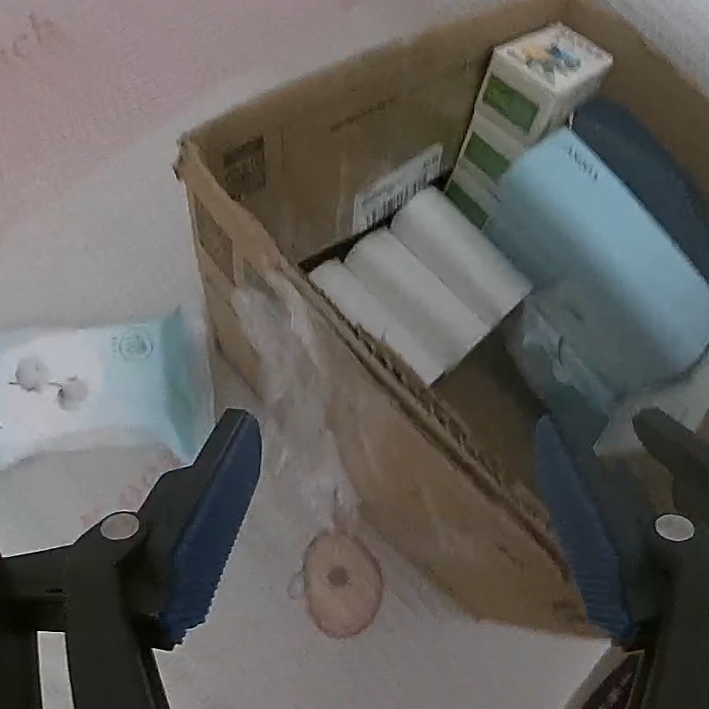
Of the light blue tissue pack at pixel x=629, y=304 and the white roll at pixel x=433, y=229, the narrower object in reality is the white roll.
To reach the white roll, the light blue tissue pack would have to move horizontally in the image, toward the left.
